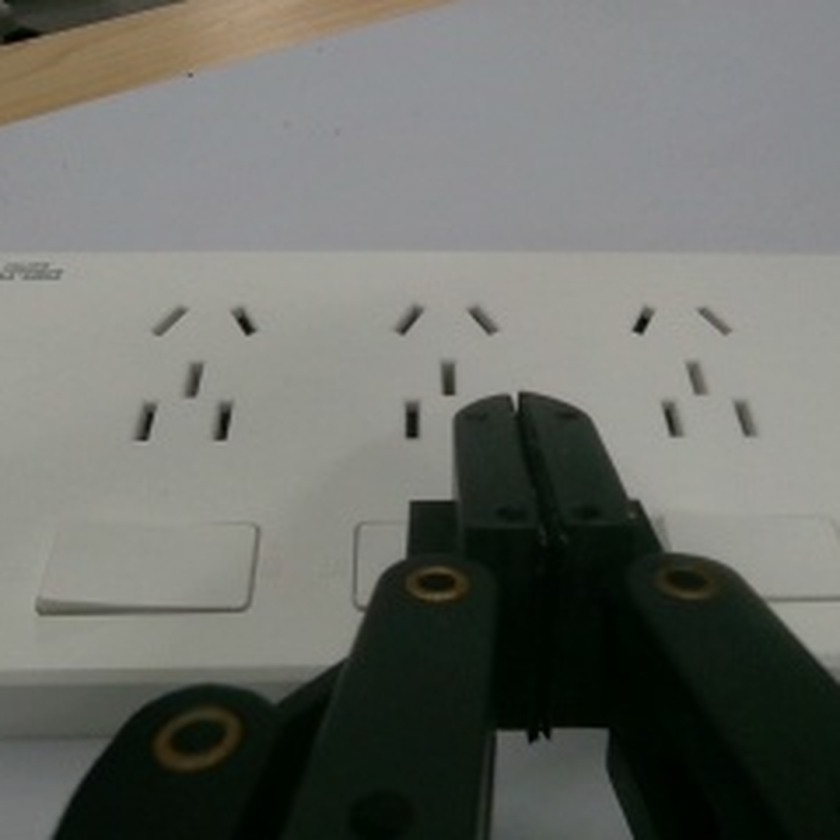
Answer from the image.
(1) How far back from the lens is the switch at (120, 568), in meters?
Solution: 0.107 m.
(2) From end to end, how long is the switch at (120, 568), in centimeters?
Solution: 2.9 cm.
